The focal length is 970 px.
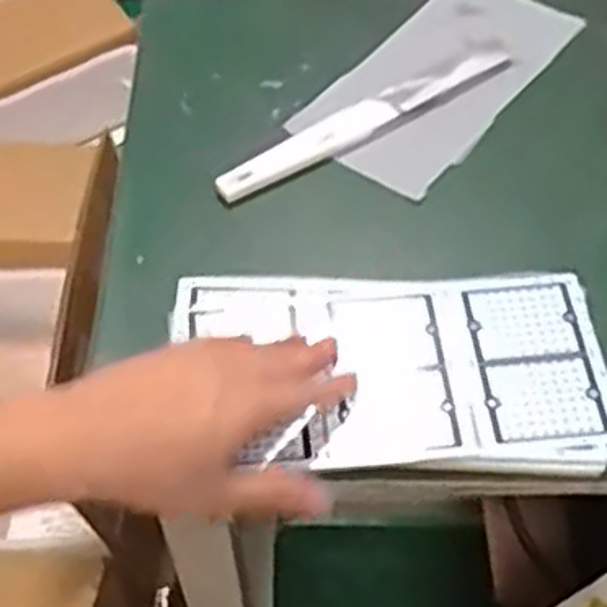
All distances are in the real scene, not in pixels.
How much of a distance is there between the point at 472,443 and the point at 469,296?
0.105 meters

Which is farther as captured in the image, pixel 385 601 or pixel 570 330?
pixel 385 601

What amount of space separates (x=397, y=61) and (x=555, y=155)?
0.460 ft

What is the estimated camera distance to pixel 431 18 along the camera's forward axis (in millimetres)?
768

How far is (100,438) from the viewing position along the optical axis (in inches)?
16.78

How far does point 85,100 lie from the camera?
1.415 metres

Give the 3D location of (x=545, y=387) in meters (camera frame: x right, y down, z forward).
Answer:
(0.137, 0.048, 0.545)

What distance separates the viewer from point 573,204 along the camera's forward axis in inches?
26.51

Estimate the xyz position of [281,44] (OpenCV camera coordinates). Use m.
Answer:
(-0.017, -0.200, 0.761)

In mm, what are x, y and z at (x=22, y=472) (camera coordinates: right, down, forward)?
(-121, 73, 411)

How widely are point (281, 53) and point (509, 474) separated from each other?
1.281 ft

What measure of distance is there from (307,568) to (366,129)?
740 mm

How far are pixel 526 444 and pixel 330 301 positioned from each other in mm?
146

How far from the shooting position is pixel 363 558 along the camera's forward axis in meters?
1.258

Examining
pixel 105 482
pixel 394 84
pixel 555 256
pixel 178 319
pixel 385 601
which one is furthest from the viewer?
pixel 385 601

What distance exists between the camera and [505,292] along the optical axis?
585mm

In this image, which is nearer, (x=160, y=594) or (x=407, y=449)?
(x=407, y=449)

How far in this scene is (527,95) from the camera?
2.366 ft

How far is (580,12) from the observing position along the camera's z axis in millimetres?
763

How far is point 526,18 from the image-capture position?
30.24 inches

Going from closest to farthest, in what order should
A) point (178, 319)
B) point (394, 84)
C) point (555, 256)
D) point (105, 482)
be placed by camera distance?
point (105, 482)
point (178, 319)
point (555, 256)
point (394, 84)

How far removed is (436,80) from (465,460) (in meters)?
0.321

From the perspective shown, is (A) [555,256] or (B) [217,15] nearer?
(A) [555,256]
